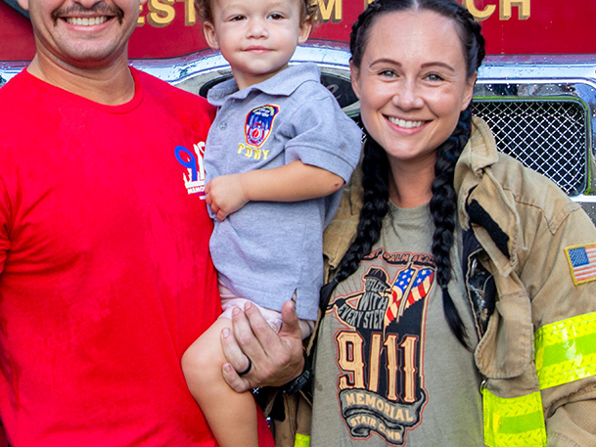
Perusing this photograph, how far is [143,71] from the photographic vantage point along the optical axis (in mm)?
2414

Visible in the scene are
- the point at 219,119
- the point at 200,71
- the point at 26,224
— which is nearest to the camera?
the point at 26,224

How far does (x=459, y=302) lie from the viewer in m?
1.88

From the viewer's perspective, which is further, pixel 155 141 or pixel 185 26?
pixel 185 26

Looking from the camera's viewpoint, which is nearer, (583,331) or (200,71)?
(583,331)

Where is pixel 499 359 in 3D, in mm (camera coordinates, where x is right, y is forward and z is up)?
(360, 1826, -243)

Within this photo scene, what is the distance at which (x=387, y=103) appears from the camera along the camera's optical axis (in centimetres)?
192

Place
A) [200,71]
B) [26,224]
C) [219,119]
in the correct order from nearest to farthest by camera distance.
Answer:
[26,224]
[219,119]
[200,71]

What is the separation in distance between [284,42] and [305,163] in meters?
0.32

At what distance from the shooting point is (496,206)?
6.07 ft

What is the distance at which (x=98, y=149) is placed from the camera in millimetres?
1876

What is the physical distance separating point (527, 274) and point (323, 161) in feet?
1.49

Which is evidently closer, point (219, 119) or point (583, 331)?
point (583, 331)

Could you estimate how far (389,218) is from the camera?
6.71ft

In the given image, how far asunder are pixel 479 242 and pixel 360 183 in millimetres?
343

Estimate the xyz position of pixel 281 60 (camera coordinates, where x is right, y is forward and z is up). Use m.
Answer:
(-0.04, 2.20, 0.35)

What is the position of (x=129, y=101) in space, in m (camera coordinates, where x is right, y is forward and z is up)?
(-0.33, 2.00, 0.24)

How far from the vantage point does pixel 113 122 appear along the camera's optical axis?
193cm

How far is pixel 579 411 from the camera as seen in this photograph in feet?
5.91

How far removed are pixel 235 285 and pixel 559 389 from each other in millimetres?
648

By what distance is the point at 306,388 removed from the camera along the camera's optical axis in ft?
6.75

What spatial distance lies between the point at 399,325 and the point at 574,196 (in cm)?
81

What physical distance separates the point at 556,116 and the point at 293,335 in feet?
3.25
